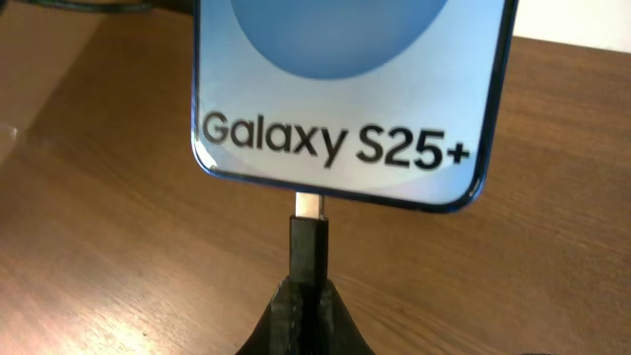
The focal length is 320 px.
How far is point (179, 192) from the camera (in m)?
0.491
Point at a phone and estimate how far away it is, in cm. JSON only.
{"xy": [347, 87], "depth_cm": 7.1}
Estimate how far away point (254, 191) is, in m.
0.456
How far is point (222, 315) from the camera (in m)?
0.409
